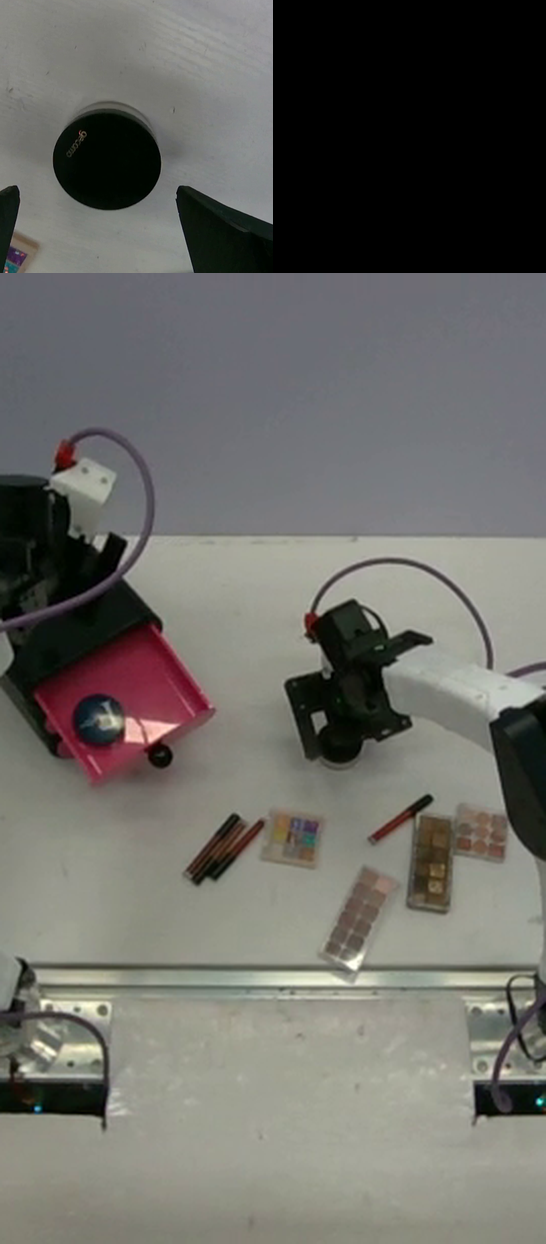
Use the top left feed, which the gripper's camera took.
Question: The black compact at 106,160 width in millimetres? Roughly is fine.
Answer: about 61 millimetres

